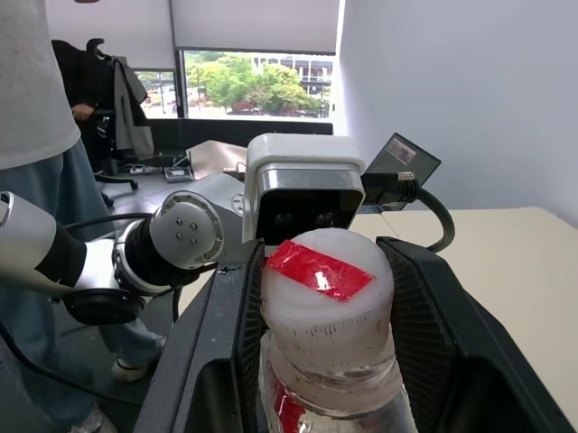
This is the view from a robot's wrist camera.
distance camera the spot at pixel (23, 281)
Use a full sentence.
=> The spot at pixel (23, 281) has a depth from the camera of 0.252 metres.
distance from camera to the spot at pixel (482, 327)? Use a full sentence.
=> The spot at pixel (482, 327) is at a depth of 0.062 metres.
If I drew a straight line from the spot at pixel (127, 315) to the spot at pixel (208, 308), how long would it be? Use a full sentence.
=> Measured in 3D, the distance from the spot at pixel (127, 315) to the spot at pixel (208, 308) is 0.254 metres.
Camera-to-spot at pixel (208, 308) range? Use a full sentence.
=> The z-distance from the camera to the spot at pixel (208, 308) is 0.068 metres.
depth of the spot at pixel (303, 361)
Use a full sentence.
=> The range from the camera to the spot at pixel (303, 361) is 0.094 metres.
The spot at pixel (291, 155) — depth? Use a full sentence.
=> The z-distance from the camera to the spot at pixel (291, 155) is 0.124 metres.
